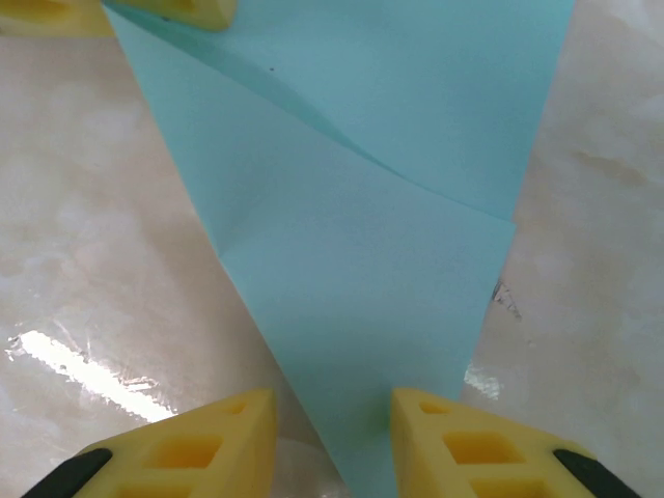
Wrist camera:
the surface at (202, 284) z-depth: 4.0 inches
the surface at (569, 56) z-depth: 4.4 inches
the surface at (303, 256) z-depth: 4.1 inches
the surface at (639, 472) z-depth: 4.4 inches
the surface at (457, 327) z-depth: 4.2 inches
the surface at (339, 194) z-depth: 4.1 inches
